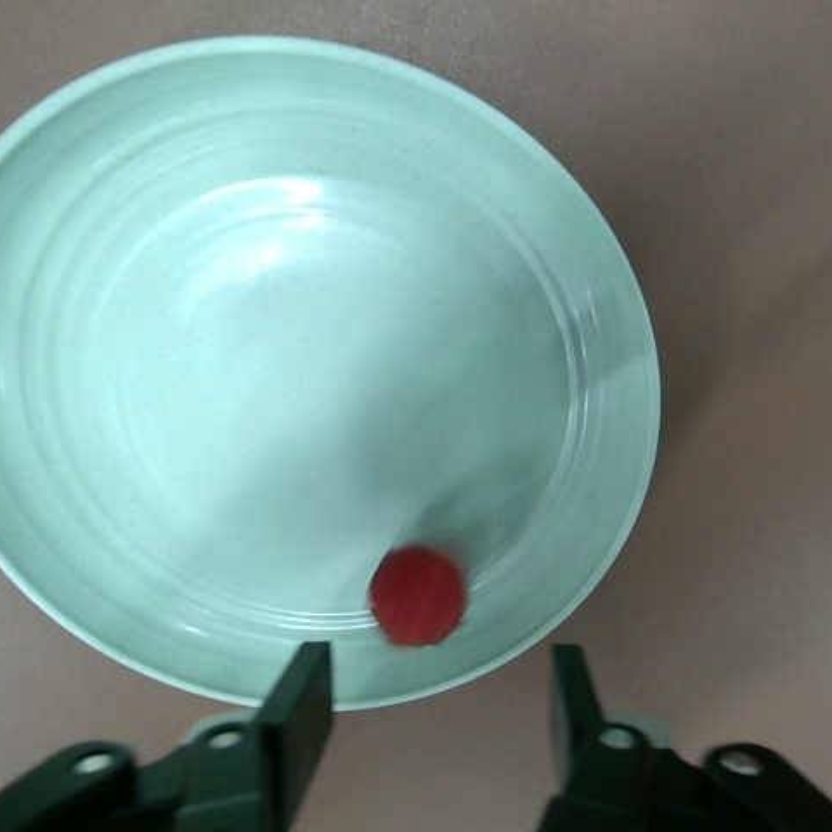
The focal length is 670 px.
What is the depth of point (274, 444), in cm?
20.6
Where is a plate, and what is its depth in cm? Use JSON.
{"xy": [278, 319], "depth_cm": 19.3}
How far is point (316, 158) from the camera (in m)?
0.18
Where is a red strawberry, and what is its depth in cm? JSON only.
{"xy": [416, 590], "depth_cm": 21.0}
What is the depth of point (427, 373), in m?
0.20
